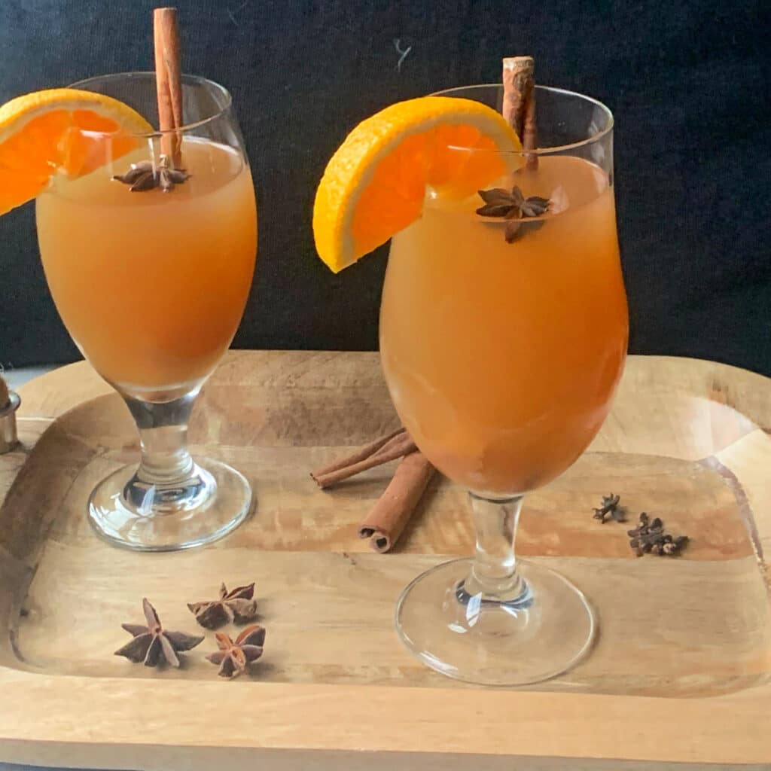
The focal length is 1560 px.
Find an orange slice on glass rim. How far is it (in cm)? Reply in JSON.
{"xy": [406, 170], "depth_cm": 47.2}
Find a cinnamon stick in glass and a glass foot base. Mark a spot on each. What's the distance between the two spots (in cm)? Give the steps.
Cinnamon stick in glass: at (168, 82), depth: about 55.3 cm
Glass foot base: at (495, 626), depth: about 54.8 cm
Difference across the image: about 22.5 cm
Depth difference = 55.3 - 54.8 = 0.5 cm
Total distance = sqrt(difference across the image^2 + depth difference^2) = sqrt(22.5^2 + 0.5^2) = 22.5 cm
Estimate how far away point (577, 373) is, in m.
0.492
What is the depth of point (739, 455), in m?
0.622
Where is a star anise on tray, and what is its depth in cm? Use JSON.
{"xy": [156, 641], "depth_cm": 53.3}
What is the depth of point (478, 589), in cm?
56.0
